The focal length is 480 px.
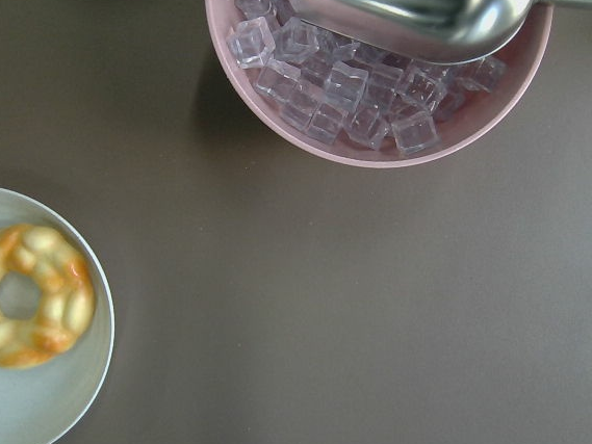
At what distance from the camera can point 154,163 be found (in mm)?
362

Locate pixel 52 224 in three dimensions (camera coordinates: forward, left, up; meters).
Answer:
(0.346, 0.176, -0.001)

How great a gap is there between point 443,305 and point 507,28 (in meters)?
0.20

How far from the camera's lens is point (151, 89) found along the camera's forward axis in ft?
1.18

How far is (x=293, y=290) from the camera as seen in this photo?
366 millimetres

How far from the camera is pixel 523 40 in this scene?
0.923ft

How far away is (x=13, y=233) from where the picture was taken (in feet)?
1.10

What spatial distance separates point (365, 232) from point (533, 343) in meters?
0.15

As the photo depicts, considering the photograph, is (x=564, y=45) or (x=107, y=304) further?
(x=564, y=45)

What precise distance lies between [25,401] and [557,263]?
0.41 metres

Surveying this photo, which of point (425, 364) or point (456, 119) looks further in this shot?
point (425, 364)

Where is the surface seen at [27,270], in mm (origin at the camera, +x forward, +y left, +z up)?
(336, 188, -34)

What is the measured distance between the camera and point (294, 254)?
0.37 metres

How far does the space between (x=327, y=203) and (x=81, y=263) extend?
0.600 ft

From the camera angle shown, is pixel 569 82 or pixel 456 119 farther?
pixel 569 82

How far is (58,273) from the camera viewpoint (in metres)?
0.34

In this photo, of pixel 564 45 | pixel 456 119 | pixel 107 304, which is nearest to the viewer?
pixel 456 119

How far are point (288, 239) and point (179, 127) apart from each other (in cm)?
11.8

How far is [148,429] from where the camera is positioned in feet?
1.20

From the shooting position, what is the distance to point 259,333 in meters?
0.37

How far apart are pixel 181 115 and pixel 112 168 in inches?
2.57

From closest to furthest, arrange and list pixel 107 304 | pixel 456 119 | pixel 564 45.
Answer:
pixel 456 119
pixel 107 304
pixel 564 45

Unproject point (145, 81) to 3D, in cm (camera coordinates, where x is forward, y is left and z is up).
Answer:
(36.0, 11.3, 10.6)
